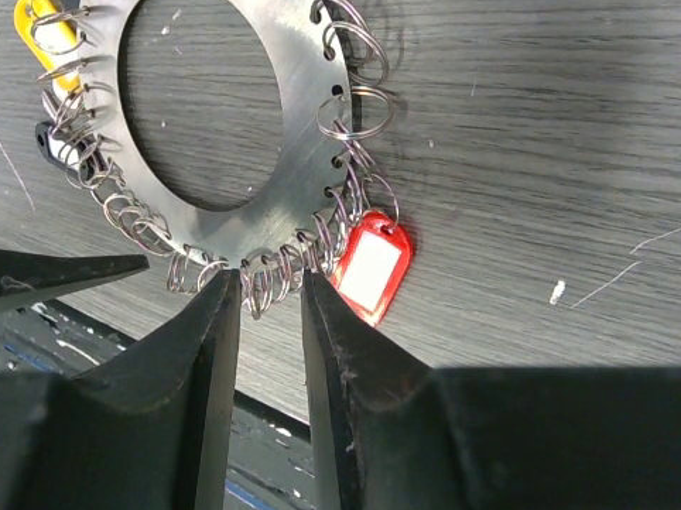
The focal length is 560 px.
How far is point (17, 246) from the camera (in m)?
0.362
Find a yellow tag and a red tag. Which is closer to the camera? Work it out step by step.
Yellow tag: at (57, 36), depth ≈ 24.4 cm
Red tag: at (368, 276), depth ≈ 18.7 cm
Comparison: 18.7 < 24.4
Answer: red tag
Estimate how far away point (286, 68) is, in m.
0.178
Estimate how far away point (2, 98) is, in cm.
30.6
